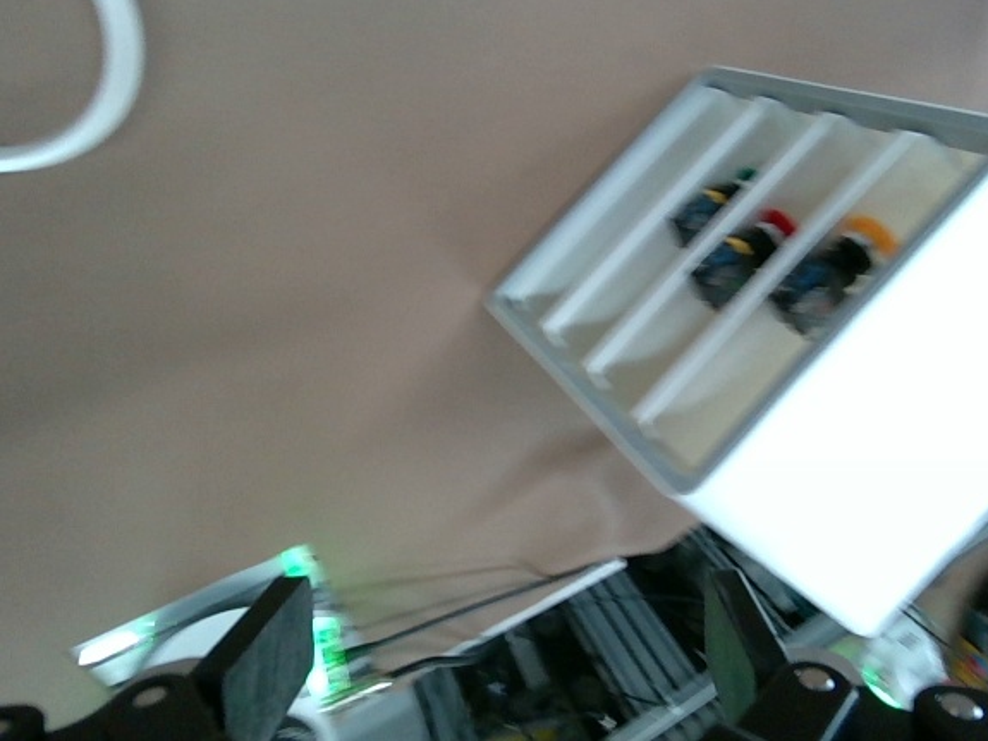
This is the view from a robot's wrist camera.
Tell me how to nudge the arm so it's aiming right at the top drawer at 896,172. I need it in centimetres.
Answer:
Right: 22.6 cm, then up: 14.3 cm
What is the depth gap between the gripper fingertips and the top drawer at 896,172, along the approach direction only? I need it in centimetres.
Answer:
26.9 cm
